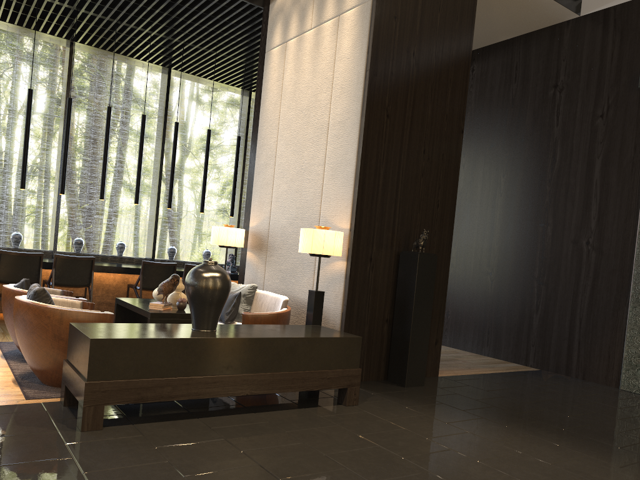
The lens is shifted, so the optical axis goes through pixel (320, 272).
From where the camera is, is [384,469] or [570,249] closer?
[384,469]

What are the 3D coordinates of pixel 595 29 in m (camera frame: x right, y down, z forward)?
(3.15, -2.77, 6.31)

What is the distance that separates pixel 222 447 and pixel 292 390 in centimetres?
88

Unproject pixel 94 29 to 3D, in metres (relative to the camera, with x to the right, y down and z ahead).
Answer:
(-3.19, -3.44, 7.82)

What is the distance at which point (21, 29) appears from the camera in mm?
7912

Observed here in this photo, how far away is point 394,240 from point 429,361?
1.30 m

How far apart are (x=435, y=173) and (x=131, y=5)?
16.0 ft

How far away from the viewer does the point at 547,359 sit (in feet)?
21.5

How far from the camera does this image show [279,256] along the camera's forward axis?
5872mm

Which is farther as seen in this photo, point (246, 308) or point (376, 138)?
point (246, 308)

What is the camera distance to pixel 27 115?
6.95 meters

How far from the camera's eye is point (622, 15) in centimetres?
607

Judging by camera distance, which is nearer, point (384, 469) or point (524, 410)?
point (384, 469)

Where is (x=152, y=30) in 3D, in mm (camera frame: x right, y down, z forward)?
(-2301, -3329, 7616)

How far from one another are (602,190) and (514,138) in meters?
1.42

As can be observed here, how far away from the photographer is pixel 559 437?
383cm

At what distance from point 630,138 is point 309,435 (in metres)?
4.89

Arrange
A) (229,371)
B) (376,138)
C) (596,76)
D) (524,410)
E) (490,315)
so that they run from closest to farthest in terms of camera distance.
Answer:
(229,371), (524,410), (376,138), (596,76), (490,315)

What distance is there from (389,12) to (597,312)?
12.6ft

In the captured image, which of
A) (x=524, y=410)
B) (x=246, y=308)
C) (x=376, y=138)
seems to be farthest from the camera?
(x=246, y=308)

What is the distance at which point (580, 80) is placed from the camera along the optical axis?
6.42m

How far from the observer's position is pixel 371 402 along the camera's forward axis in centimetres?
427

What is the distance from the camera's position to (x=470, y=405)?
176 inches
